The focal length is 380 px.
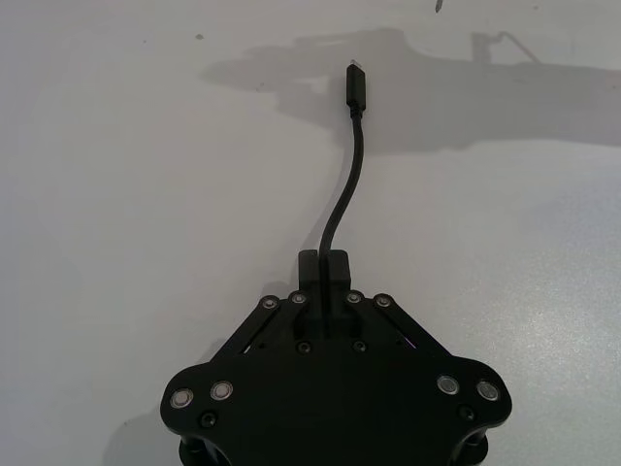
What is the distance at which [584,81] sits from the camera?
9.43 inches

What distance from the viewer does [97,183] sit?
0.760 ft

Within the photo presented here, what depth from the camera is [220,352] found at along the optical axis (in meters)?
0.128

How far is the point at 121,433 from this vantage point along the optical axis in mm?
164

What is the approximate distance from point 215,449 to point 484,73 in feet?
0.858

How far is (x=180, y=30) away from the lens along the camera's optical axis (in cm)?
29.0

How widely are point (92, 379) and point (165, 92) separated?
0.608 feet

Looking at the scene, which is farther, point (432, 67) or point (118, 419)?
point (432, 67)

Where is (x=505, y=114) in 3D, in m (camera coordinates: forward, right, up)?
(0.231, 0.119, 0.074)

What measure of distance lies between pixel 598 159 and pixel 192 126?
0.241 m

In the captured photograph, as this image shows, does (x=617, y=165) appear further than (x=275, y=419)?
Yes

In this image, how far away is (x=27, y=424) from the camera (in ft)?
0.548

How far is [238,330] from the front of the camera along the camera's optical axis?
0.456ft

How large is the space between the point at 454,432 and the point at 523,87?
22.9 cm

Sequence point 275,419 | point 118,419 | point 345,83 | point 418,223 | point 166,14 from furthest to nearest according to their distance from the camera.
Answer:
1. point 166,14
2. point 345,83
3. point 418,223
4. point 118,419
5. point 275,419

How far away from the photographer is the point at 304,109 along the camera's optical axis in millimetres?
245

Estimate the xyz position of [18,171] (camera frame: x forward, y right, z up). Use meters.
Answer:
(0.238, -0.183, 0.040)

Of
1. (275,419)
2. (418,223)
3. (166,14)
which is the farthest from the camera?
(166,14)

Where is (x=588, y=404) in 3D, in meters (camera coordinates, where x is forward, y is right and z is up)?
(0.157, 0.116, -0.070)

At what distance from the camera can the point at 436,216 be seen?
0.664ft

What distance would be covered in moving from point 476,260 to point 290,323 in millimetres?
104

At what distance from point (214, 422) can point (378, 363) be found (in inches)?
1.84
